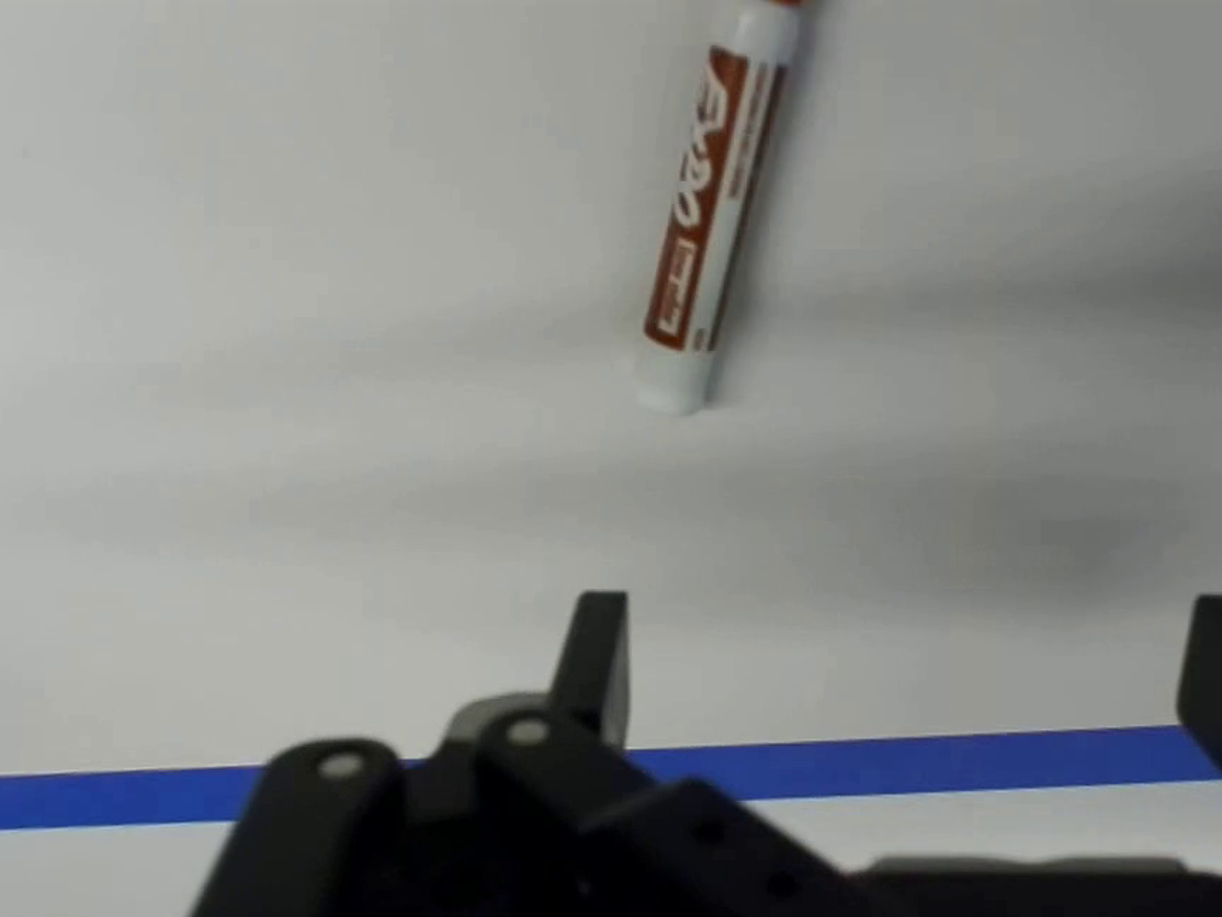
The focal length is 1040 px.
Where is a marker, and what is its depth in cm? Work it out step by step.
Pixel: (730, 157)
Edge pixels: (676, 192), (745, 209)
Span in pixels = sqrt((745 - 676)^2 + (209 - 192)^2) = 71 px
Physical span: about 1.6 cm
Depth = focal length * physical span / span in pixels = 1040 * 1.6 / 71 = 23.4 cm
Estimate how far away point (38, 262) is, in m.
0.249
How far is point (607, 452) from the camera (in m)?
0.271
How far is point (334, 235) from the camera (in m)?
0.245
